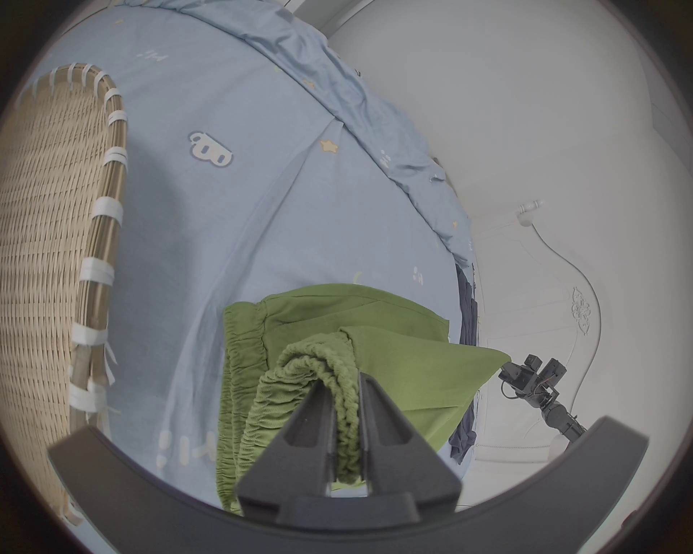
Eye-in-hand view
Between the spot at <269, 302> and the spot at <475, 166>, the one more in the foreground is the spot at <269, 302>.
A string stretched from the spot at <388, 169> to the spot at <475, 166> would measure 140 centimeters.
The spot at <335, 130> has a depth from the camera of 30 centimeters.
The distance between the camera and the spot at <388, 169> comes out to 39 centimeters.
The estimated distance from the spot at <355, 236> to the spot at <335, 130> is 23 centimeters.
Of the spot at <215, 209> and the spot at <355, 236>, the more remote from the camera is the spot at <355, 236>.
